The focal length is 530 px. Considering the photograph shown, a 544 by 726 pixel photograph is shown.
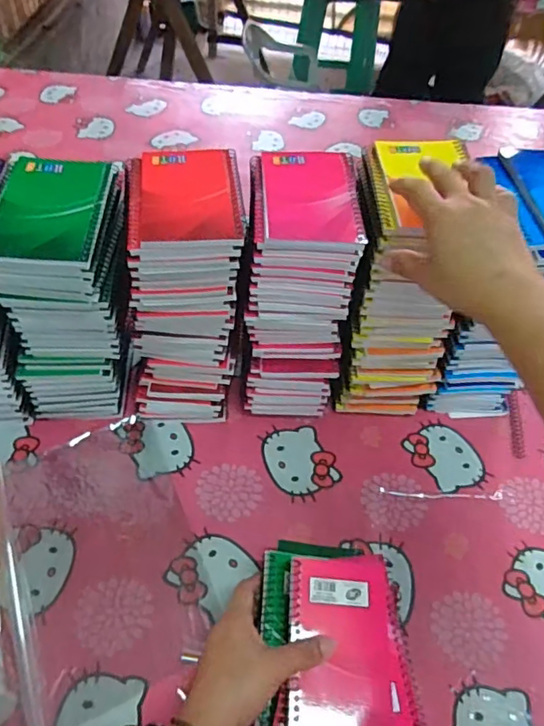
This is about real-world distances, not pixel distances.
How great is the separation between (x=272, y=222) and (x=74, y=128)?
73.1 centimetres

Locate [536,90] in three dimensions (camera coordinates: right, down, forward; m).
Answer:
(1.215, -1.252, 2.414)

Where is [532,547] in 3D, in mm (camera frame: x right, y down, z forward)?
(261, 184, 526)

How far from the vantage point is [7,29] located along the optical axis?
2073 mm

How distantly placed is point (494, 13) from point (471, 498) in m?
1.737

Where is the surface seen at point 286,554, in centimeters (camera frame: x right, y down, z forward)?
(1.3, 16.9, 46.3)

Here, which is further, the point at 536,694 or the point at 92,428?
the point at 92,428

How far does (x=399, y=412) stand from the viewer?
60.9cm

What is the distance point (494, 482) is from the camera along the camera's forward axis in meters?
0.569

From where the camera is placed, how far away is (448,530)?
0.532 metres

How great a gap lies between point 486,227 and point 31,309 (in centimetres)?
37.1

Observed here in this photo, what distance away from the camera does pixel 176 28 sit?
196.4cm

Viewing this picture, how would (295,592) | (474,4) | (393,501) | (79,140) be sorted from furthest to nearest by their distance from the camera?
(474,4), (79,140), (393,501), (295,592)

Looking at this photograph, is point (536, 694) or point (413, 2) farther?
point (413, 2)

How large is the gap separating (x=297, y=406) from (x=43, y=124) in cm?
77.6

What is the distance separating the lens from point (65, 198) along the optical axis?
1.462ft

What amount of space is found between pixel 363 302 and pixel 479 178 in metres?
0.149

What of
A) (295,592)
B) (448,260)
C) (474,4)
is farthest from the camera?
(474,4)

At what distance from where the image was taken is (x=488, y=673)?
17.86 inches

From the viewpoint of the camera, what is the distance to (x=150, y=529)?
0.515 m

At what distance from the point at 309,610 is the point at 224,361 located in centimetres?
24.1

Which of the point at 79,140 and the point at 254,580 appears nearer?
the point at 254,580

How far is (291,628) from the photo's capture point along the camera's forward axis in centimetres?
41.8
